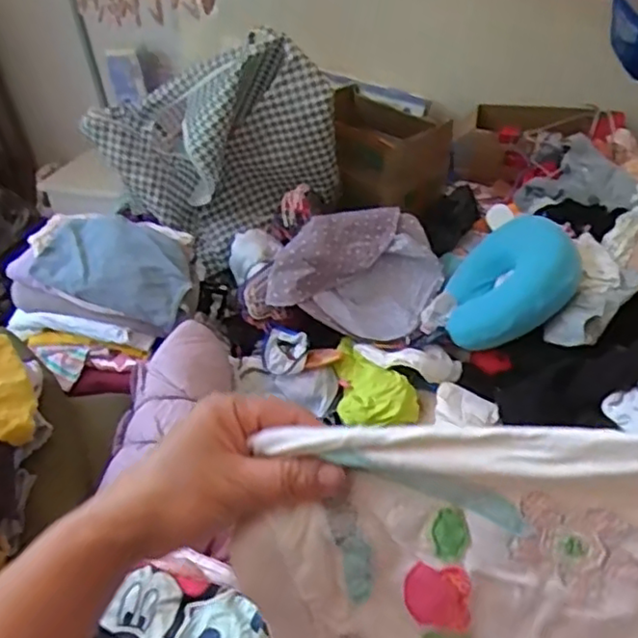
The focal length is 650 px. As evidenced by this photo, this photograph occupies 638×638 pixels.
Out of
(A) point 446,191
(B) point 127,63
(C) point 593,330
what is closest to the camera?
(C) point 593,330

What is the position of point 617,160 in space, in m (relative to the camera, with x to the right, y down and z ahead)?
(0.695, -0.369, 1.520)

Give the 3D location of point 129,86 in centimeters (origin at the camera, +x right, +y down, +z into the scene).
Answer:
(-57.3, -70.4, 197.2)

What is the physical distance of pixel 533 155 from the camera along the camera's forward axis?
157.5cm

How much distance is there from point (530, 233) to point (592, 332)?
0.235 meters

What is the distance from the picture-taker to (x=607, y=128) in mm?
1560

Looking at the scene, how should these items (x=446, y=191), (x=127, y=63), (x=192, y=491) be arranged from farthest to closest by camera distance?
(x=127, y=63), (x=446, y=191), (x=192, y=491)

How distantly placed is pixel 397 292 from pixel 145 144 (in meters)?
0.613

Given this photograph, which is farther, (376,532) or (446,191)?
(446,191)

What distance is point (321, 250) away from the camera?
128.8 centimetres

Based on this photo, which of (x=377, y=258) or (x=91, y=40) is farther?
(x=91, y=40)

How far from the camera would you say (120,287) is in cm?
118.2

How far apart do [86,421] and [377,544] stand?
0.868 metres

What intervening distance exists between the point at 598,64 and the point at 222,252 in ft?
3.318

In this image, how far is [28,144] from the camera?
240.7 cm

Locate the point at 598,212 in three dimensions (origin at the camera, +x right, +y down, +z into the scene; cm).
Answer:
(55.7, -21.3, 130.3)

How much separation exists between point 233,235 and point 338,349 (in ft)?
1.259

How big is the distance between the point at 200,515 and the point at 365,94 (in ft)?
4.855

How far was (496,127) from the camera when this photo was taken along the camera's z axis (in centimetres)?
164.3

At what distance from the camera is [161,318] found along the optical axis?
1207mm

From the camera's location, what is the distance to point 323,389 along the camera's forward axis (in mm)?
1202

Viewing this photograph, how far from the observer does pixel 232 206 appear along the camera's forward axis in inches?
57.66

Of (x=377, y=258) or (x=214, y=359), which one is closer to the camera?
(x=214, y=359)
